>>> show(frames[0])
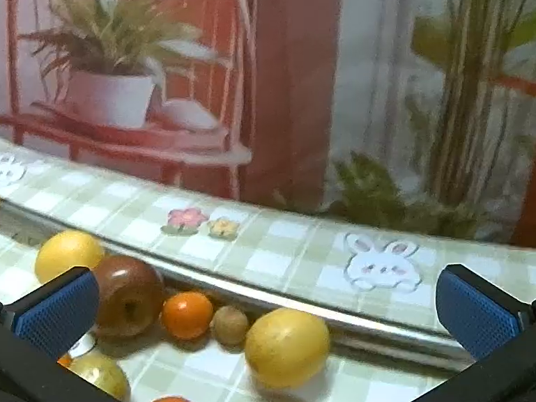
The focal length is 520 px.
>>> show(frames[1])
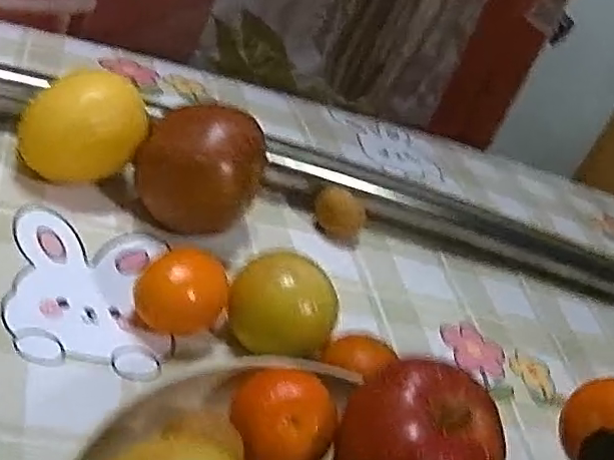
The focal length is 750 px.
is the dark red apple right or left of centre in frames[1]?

left

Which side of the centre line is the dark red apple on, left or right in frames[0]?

left

